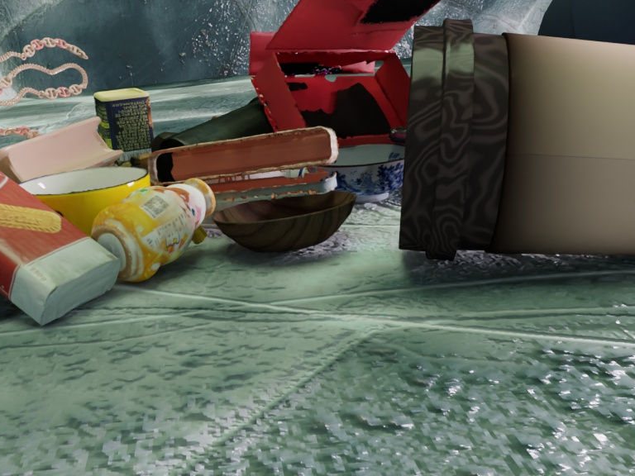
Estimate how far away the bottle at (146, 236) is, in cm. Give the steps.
Opposite edges: (111, 252), (210, 187)
Real size ≈ 9.4 cm
Apparent size = √((210 − 111)² + (252 − 187)²) = 118 px
Focal length ≈ 760 px
Depth = focal length × real size / apparent size = 760 × 9.4 / 118 = 60.5 cm
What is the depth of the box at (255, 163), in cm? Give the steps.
Opposite edges: (151, 182), (338, 153)
Real size ≈ 17.1 cm
Apparent size = √((338 − 151)² + (182 − 153)²) = 189 px
Depth = focal length × real size / apparent size = 760 × 17.1 / 189 = 68.8 cm
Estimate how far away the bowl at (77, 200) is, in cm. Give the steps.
Opposite edges: (27, 191), (147, 171)
Real size ≈ 10.6 cm
Apparent size = √((147 − 27)² + (191 − 171)²) = 122 px
Depth = focal length × real size / apparent size = 760 × 10.6 / 122 = 66.0 cm
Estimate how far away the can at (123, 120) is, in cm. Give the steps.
Opposite edges: (119, 89), (128, 160)
Real size ≈ 10.5 cm
Apparent size = √((128 − 119)² + (160 − 89)²) = 72 px
Depth = focal length × real size / apparent size = 760 × 10.5 / 72 = 110.8 cm
